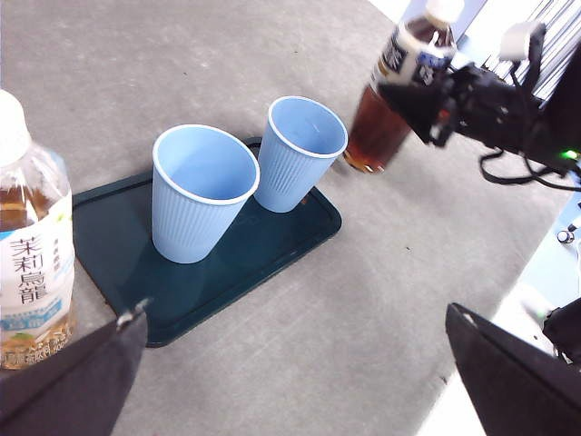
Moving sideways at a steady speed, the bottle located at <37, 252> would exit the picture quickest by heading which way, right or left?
left
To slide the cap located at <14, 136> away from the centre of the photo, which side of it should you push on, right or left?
right
